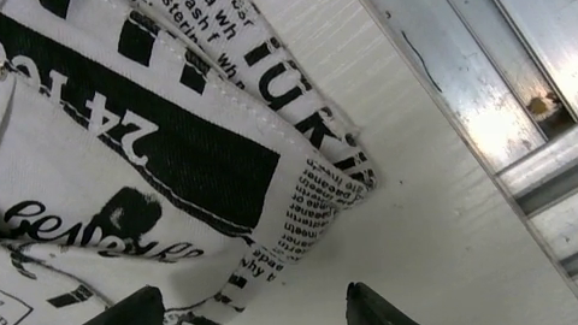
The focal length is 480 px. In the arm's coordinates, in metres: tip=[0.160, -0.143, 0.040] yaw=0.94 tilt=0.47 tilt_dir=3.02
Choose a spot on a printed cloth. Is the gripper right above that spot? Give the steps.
Printed cloth: pixel (104, 128)
Where the gripper would land: (267, 269)
Offset right in the image ≈ -0.049 m
Offset up in the image ≈ 0.048 m
Image right, in the arm's axes = (cos(yaw), sin(yaw)) = (cos(0.94), sin(0.94)) = (0.590, 0.808)
Image up, in the arm's axes = (-sin(yaw), cos(yaw)) = (-0.808, 0.590)
Move = offset right × image right + offset up × image up = -0.049 × (0.590, 0.808) + 0.048 × (-0.808, 0.590) = (-0.068, -0.011) m
Goal = tip + move = (0.160, -0.143) + (-0.068, -0.011) = (0.092, -0.154) m
Length of the move = √((-0.068)² + (-0.011)²) = 0.069 m
Lined up (within 0.02 m)? 0.069 ≥ 0.02, so no
